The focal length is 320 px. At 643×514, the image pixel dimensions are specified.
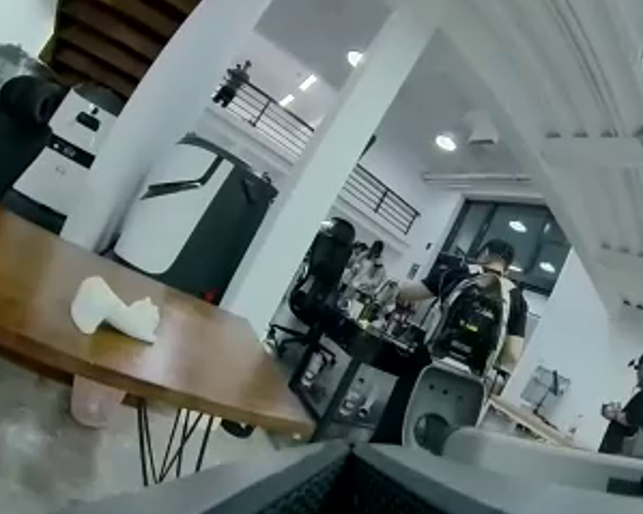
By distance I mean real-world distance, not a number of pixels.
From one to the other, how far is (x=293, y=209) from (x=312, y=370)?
3.298 ft

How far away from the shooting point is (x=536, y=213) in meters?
6.061

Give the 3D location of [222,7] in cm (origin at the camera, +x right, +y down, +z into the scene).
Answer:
(-54.9, -135.9, 153.0)

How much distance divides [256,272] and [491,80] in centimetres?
193.4

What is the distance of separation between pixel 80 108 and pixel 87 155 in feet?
1.007

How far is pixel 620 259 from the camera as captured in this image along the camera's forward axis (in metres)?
2.857

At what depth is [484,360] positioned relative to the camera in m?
1.263

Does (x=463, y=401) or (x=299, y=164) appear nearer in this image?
(x=463, y=401)

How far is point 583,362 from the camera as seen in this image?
152.53 inches

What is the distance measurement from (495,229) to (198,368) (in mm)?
7497

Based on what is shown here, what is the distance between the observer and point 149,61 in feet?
8.237

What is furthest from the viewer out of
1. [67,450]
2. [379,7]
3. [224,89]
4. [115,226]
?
[224,89]

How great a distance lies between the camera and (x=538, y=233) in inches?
229.00

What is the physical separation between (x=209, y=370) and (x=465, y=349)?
114.5cm

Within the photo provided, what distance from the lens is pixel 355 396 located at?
68.47 inches

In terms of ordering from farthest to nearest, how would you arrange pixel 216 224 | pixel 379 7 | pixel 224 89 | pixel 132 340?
pixel 224 89 → pixel 379 7 → pixel 216 224 → pixel 132 340

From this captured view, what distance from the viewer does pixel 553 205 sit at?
103.68 inches

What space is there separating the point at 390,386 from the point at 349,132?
147.3 centimetres

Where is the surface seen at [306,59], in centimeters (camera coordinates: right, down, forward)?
(-37.2, -430.7, 657.8)

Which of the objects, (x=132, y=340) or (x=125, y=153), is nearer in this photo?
(x=132, y=340)

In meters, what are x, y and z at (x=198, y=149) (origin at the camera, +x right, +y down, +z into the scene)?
(-0.683, -0.604, 1.745)

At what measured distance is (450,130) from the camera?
6328mm

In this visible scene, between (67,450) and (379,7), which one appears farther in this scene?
(379,7)
